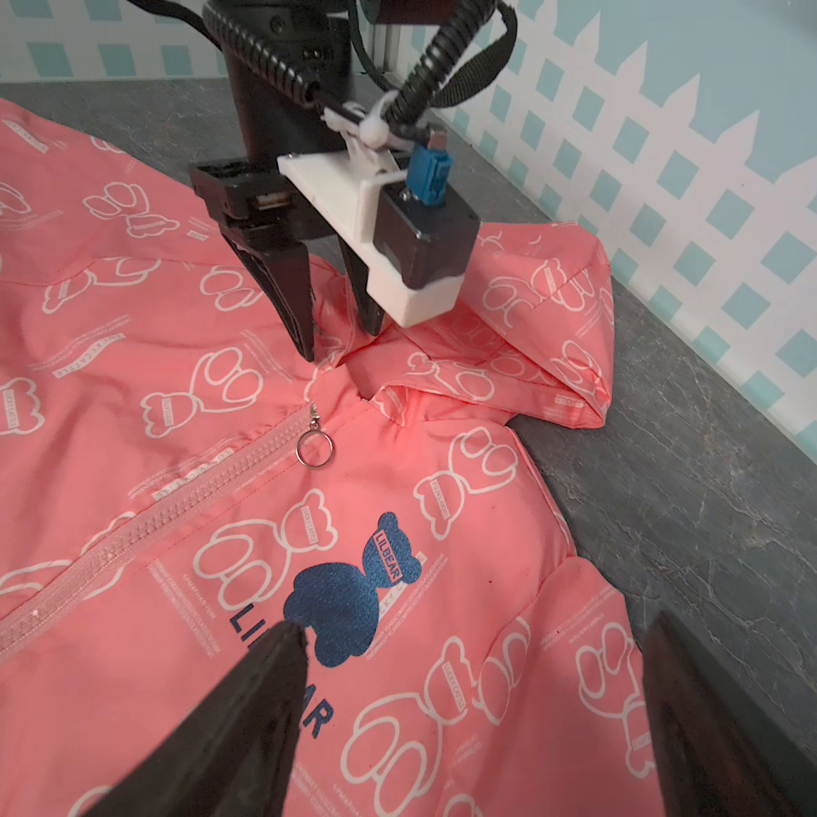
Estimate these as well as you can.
the navy bear logo at (348, 609) lateral position vs fingertips: left 0.062 meters
forward fingertip travel left to the navy bear logo at (348, 609): 0.097 meters
